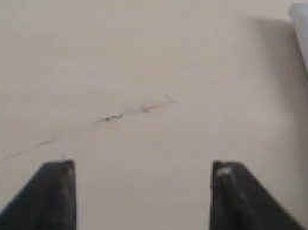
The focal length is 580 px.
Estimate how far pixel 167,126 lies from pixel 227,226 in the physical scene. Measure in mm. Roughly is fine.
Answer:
Taking depth into account, pixel 227,226 and pixel 167,126 are 273 millimeters apart.
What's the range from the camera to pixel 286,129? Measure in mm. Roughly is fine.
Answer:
In camera coordinates, pixel 286,129 has a depth of 400 millimeters.
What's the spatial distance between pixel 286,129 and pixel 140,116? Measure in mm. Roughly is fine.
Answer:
The 3D distance between pixel 286,129 and pixel 140,116 comes to 100 millimeters.
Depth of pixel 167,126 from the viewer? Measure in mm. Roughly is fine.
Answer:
By my estimate, pixel 167,126 is 386 millimeters from the camera.
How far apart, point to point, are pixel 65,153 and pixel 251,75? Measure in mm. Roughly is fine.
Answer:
The estimated distance from pixel 251,75 to pixel 65,153 is 163 millimeters.
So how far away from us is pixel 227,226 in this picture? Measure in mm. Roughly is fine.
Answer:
Along the camera's viewing axis, pixel 227,226 is 114 millimeters out.
